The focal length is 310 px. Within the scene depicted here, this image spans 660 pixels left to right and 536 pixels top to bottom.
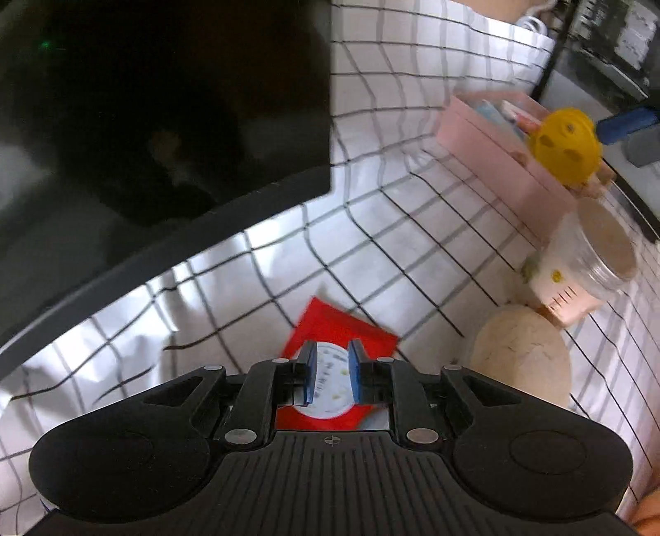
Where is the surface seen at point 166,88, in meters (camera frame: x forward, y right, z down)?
(0.071, -0.049, -0.055)

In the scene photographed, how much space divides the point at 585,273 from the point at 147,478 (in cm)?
22.7

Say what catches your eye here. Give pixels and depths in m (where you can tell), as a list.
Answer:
- checked cloth (412,230): 0.256 m
- flat red packet (342,329): 0.202 m
- beige round lid (519,358): 0.149 m
- clear lidded jar (585,268)
- dark monitor (166,123): 0.079 m
- yellow holed ball (565,149): 0.263 m

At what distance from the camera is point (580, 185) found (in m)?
0.262

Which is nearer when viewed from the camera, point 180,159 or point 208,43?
point 208,43

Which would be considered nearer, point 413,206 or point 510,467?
point 510,467

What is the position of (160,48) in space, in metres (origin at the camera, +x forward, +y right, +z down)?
(0.059, -0.048, -0.062)

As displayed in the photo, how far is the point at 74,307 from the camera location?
9.4 cm

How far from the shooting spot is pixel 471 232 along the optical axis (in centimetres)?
26.0

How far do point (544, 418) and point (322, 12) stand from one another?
0.140 m

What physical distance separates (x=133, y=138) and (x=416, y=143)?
11.21 inches

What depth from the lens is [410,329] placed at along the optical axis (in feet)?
0.685

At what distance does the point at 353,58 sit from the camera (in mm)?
230

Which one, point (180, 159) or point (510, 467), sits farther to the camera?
point (180, 159)

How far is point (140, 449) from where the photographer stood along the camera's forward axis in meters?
0.049

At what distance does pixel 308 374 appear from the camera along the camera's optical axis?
99mm

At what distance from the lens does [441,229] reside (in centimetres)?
25.9

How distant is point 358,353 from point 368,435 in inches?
2.12
